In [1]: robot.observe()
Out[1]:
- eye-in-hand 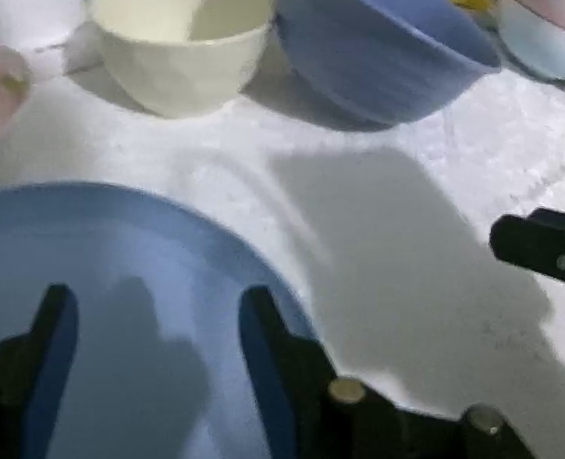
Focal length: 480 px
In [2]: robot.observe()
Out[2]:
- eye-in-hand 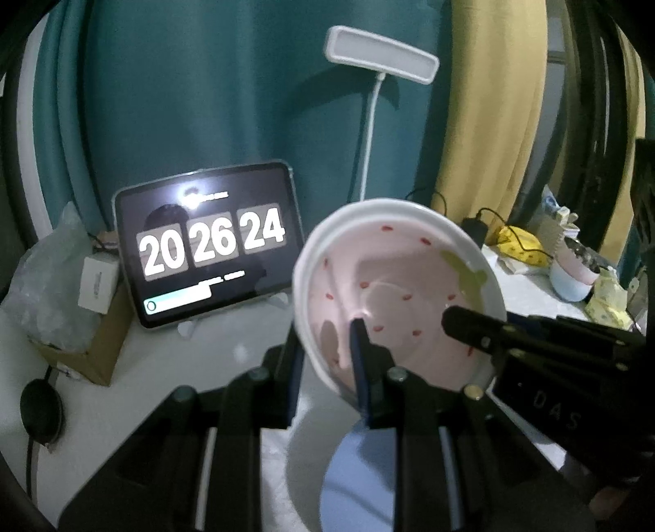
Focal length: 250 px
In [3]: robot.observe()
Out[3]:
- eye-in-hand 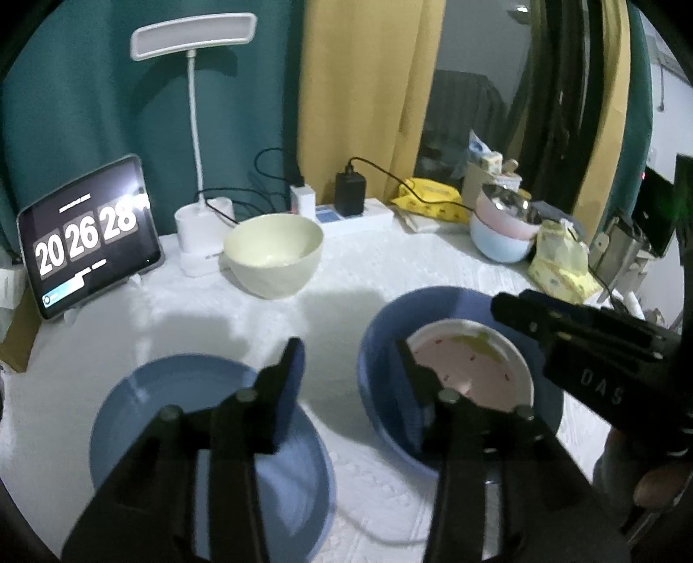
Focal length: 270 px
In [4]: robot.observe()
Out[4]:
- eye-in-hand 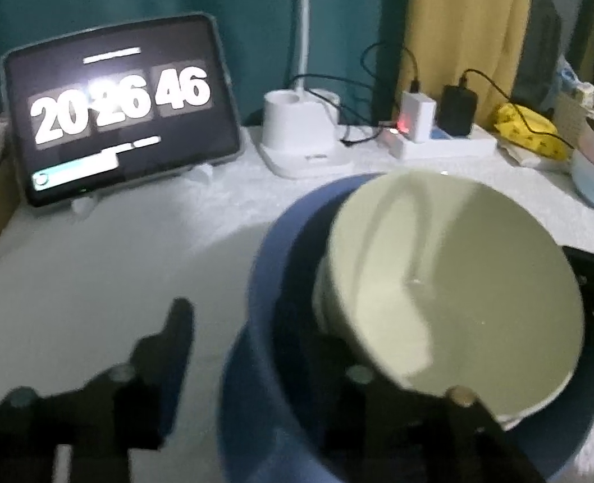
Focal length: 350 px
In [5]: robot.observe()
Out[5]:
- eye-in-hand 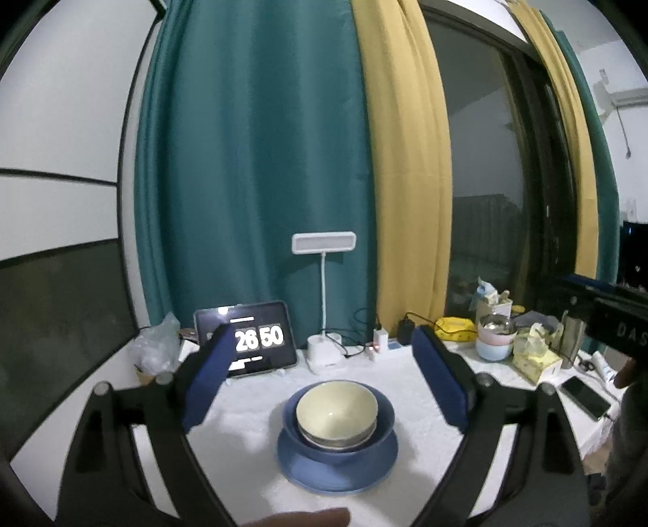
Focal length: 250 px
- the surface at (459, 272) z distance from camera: 1.008 m
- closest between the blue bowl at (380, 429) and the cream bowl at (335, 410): the blue bowl
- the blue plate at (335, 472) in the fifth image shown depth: 0.276 m
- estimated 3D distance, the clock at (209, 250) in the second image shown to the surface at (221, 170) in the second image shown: 0.105 m
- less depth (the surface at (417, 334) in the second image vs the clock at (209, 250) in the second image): the surface at (417, 334) in the second image
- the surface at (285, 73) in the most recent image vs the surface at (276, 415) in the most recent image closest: the surface at (276, 415) in the most recent image
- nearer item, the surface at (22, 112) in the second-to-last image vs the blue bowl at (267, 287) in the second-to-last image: the blue bowl at (267, 287) in the second-to-last image
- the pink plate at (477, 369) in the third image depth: 0.213 m
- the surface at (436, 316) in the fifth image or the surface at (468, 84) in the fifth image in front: the surface at (436, 316) in the fifth image
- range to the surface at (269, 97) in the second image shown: 0.292 m
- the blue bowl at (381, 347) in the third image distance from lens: 0.195 m
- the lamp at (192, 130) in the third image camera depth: 0.273 m
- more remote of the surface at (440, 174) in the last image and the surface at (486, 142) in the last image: the surface at (486, 142) in the last image
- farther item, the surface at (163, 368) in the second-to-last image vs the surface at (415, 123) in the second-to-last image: the surface at (415, 123) in the second-to-last image
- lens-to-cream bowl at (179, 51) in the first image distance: 0.242 m
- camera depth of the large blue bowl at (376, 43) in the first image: 0.233 m
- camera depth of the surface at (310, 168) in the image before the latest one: 0.375 m
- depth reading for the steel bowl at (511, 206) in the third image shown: 0.382 m
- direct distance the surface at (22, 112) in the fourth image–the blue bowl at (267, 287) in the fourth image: 0.317 m
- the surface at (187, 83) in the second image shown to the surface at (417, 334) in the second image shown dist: 0.390 m
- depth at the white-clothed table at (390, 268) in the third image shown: 0.376 m
